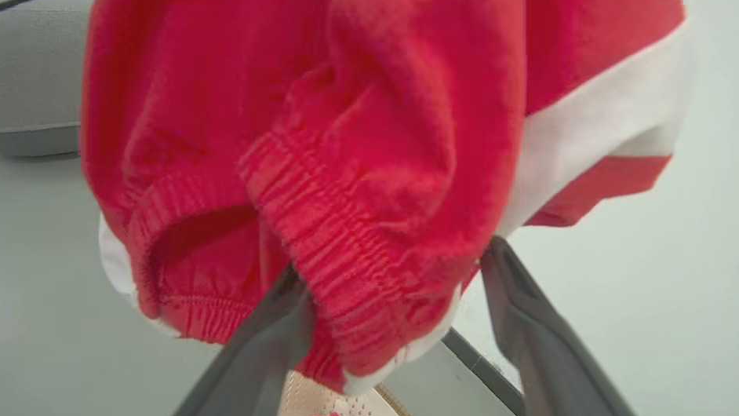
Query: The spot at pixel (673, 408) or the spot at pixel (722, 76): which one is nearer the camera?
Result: the spot at pixel (722, 76)
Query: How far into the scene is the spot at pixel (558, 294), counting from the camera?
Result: approx. 56.1 cm
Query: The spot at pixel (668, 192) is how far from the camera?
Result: approx. 44.4 cm
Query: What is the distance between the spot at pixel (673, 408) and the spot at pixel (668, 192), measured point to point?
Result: approx. 27.6 cm
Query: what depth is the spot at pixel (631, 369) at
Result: approx. 49.3 cm
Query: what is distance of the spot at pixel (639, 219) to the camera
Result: approx. 47.1 cm
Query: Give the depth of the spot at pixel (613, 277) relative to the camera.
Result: approx. 50.1 cm
